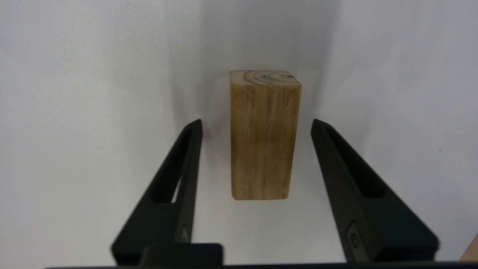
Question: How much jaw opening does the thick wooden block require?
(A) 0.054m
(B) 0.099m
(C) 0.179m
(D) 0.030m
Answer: D

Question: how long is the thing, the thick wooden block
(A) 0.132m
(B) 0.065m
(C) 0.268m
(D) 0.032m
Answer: B

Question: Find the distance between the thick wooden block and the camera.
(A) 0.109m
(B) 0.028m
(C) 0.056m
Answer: A

